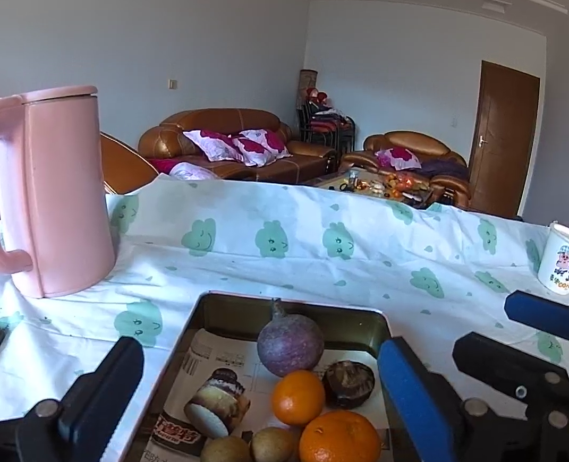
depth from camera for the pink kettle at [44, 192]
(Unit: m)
about 0.249 m
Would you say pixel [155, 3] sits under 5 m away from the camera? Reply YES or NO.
YES
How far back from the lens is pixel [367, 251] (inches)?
about 17.6 in
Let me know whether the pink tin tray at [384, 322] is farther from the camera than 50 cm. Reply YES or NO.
NO
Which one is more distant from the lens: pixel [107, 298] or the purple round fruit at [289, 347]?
pixel [107, 298]
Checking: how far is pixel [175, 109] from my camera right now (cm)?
about 277.1 cm
